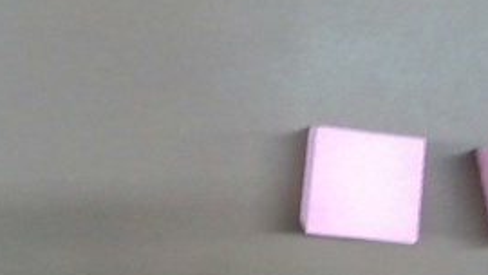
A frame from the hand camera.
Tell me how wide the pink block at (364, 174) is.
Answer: Around 6.5 cm, I'd say.
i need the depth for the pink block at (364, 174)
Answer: Approximately 38.9 cm.
